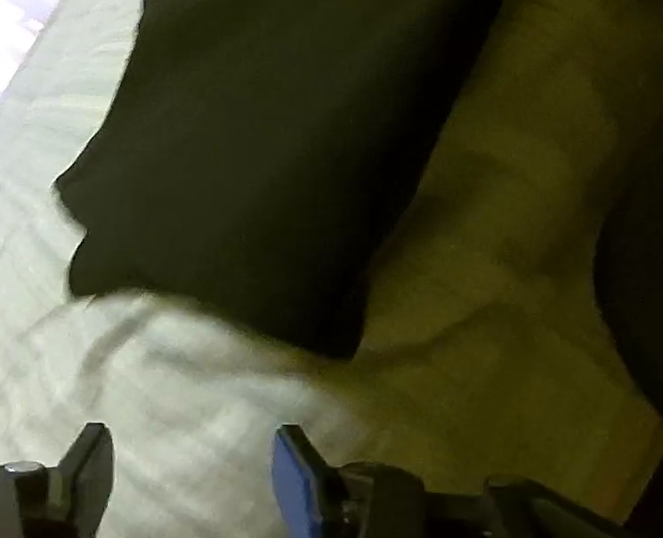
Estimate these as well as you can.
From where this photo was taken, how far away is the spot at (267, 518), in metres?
0.200 metres
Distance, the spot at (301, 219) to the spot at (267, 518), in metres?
0.099 metres
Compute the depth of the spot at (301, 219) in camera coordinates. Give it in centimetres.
22.5 centimetres
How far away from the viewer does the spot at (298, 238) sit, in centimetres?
22.4 centimetres
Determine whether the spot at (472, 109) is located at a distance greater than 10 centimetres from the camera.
yes
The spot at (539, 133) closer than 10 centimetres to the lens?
no
